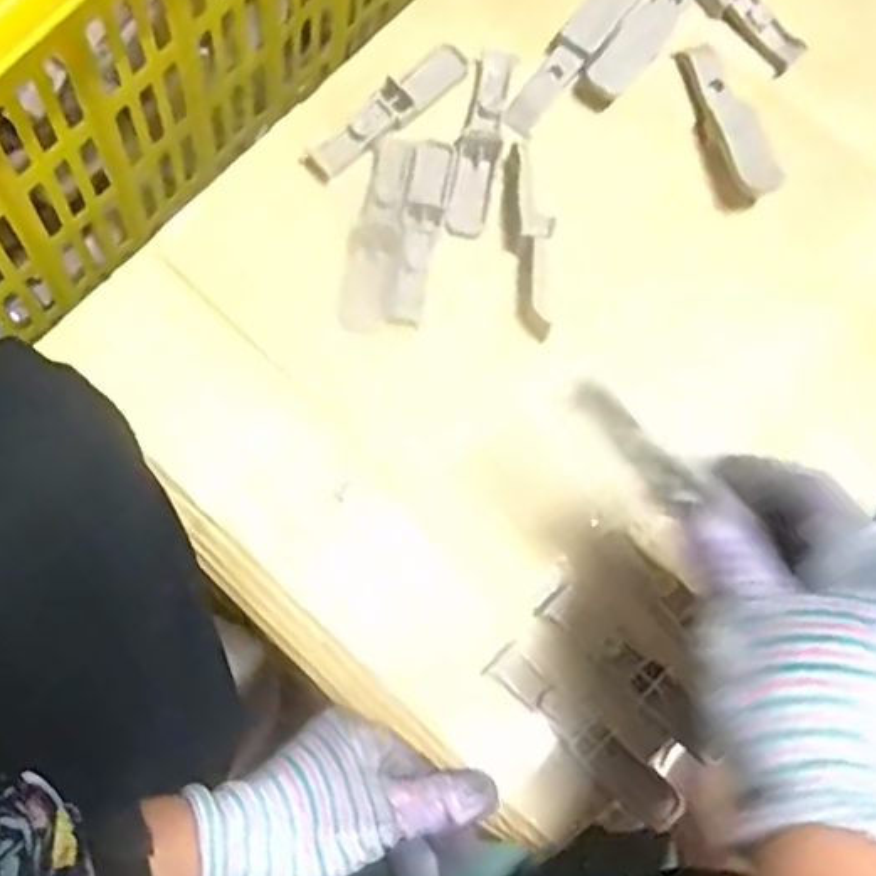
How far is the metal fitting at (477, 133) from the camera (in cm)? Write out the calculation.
Opposite edges: (499, 52), (459, 238)
Real span ≈ 9.6 cm
Span in pixels = √((499 - 459)² + (238 - 52)²) = 190 px
Focal length ≈ 960 px
Distance from the camera = focal length × real span / span in pixels = 960 × 9.6 / 190 = 48.5 cm
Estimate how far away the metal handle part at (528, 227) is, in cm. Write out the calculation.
Opposite edges: (523, 138), (539, 342)
Real span ≈ 9.9 cm
Span in pixels = √((539 - 523)² + (342 - 138)²) = 205 px
Distance from the camera = focal length × real span / span in pixels = 960 × 9.9 / 205 = 46.4 cm
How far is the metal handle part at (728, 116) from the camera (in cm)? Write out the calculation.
Opposite edges: (696, 46), (757, 201)
Real span ≈ 8.2 cm
Span in pixels = √((757 - 696)² + (201 - 46)²) = 167 px
Distance from the camera = focal length × real span / span in pixels = 960 × 8.2 / 167 = 47.1 cm
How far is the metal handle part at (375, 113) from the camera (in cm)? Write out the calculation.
Opposite edges: (308, 170), (460, 51)
Real span ≈ 9.8 cm
Span in pixels = √((460 - 308)² + (170 - 51)²) = 193 px
Distance from the camera = focal length × real span / span in pixels = 960 × 9.8 / 193 = 48.7 cm
